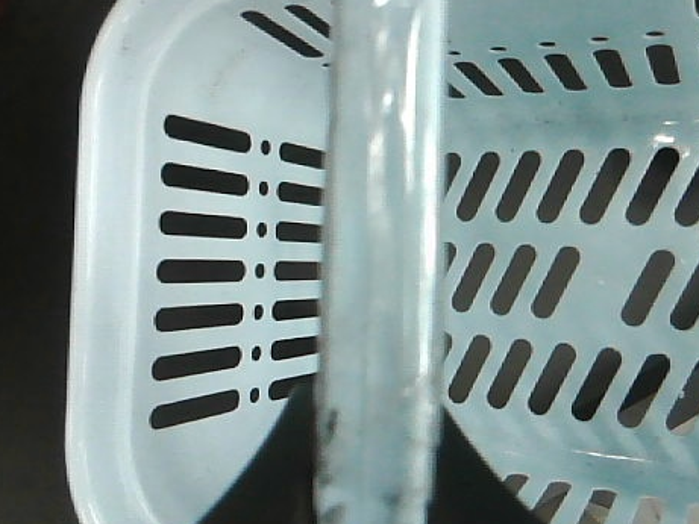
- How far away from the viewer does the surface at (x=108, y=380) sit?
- 24 cm
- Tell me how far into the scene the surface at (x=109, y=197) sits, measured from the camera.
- 24 cm
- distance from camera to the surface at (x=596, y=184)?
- 31 cm
